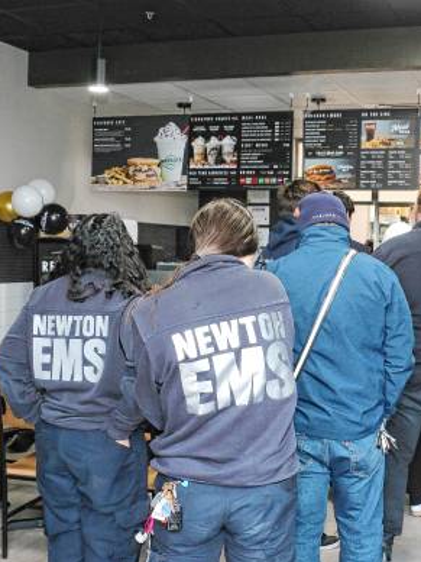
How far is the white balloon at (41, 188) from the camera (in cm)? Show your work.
Edges: (34, 179), (53, 201)
Actual size ≈ 24.4 cm
Apparent size = sqrt((53 - 34)^2 + (201 - 179)^2) = 29 px
Focal length ≈ 830 px
Depth = focal length * actual size / apparent size = 830 * 24.4 / 29 = 698.3 cm
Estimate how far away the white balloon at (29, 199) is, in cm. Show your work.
Edges: (27, 184), (27, 218)
Actual size ≈ 26.6 cm
Apparent size = 218 - 184 = 34 px
Depth = focal length * actual size / apparent size = 830 * 26.6 / 34 = 649.4 cm
